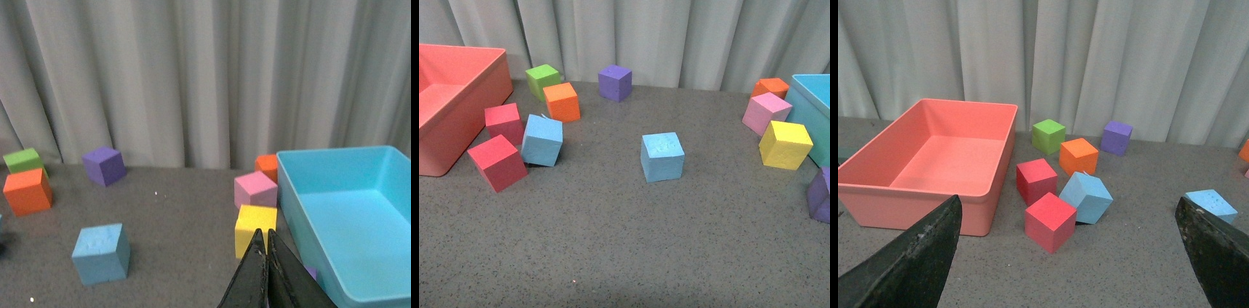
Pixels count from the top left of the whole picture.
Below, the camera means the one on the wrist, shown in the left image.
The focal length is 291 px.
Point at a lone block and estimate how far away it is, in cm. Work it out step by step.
Pixel: (102, 253)
Endpoints: (72, 259), (129, 249)
Apparent span = sqrt((129 - 72)**2 + (259 - 249)**2) = 58 px
Real span ~ 8.1 cm
Distance = focal length * real span / apparent span = 291 * 8.1 / 58 = 40.6 cm
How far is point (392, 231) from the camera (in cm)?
50.3
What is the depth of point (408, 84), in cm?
60.8
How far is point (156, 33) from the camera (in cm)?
55.0
